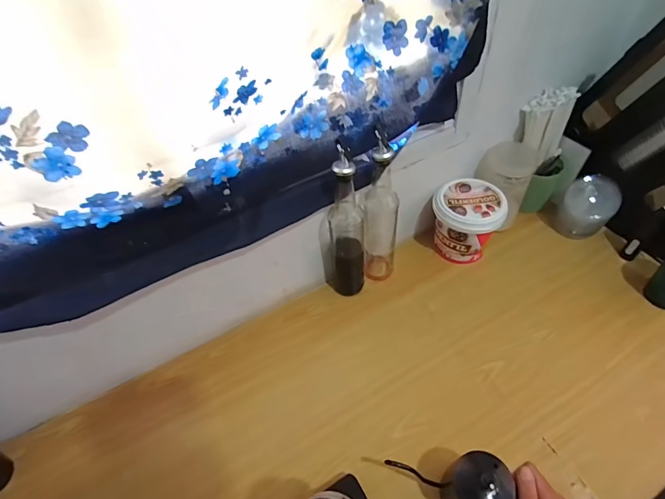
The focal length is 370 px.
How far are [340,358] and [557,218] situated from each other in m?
0.561

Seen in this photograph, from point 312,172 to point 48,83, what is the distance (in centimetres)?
31.4

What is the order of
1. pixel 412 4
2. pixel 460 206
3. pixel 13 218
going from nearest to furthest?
pixel 13 218 < pixel 412 4 < pixel 460 206

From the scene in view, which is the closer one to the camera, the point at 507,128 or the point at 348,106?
the point at 348,106

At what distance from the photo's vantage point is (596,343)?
2.066 ft

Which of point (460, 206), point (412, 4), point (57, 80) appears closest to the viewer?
point (57, 80)

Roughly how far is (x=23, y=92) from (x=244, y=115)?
0.197 meters

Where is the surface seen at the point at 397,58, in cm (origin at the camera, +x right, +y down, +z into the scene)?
(8.9, -25.4, 49.8)

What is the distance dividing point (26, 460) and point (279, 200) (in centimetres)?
54.6

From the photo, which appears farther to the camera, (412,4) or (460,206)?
(460,206)

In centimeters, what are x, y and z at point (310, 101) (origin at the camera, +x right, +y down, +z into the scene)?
(-2.7, -19.8, 50.4)

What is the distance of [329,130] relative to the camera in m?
0.535

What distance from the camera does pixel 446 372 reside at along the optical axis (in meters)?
0.594

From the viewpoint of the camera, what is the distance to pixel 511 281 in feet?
2.283

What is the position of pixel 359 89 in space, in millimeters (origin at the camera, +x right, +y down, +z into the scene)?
(39, -220, 515)

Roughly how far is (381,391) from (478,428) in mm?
156

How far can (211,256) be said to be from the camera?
53.5cm

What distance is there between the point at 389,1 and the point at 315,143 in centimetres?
19.7

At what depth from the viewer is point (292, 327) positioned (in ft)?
2.235

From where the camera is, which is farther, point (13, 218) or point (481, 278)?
point (481, 278)

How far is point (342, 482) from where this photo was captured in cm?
48.6

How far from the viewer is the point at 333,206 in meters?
0.573

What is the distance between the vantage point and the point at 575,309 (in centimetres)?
66.9
